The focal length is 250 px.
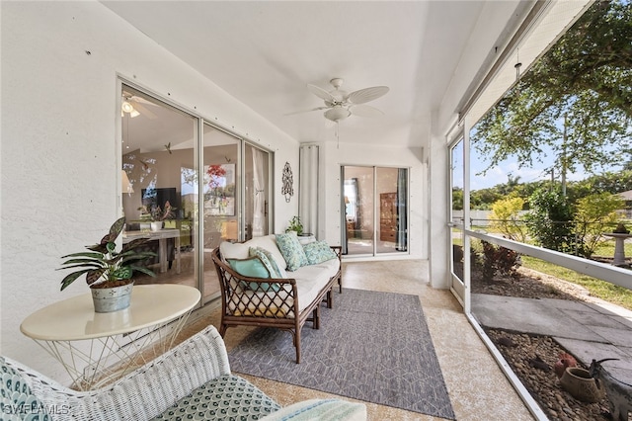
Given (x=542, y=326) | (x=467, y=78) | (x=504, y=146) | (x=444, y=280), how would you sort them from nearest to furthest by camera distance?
(x=542, y=326) → (x=504, y=146) → (x=467, y=78) → (x=444, y=280)

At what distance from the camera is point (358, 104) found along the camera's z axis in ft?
8.68

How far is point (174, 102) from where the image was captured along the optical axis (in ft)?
7.88

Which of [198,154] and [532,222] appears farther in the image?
[198,154]

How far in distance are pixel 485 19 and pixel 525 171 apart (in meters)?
1.19

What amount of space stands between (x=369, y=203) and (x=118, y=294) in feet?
17.0

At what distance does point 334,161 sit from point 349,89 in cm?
255

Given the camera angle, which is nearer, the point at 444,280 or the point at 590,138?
the point at 590,138

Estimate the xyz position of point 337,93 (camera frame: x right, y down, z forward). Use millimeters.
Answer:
(252, -1389, 2979)

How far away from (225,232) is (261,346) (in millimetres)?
1678

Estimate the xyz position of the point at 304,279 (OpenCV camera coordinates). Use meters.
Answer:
(-0.11, 0.68, 2.49)

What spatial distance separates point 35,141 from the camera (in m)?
1.47

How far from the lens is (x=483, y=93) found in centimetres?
208

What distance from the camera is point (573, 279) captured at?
122 cm

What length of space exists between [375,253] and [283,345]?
3.98 m

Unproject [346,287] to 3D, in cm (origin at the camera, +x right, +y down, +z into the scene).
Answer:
(46, 116, 379)

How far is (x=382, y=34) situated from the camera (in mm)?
2070

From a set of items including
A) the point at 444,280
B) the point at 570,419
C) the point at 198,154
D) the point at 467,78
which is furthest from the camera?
the point at 444,280

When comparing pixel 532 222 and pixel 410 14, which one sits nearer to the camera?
pixel 532 222

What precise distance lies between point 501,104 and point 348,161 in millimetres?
3622

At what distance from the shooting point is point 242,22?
196cm

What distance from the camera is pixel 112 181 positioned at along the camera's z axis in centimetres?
186

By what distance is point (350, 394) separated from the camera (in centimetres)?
158
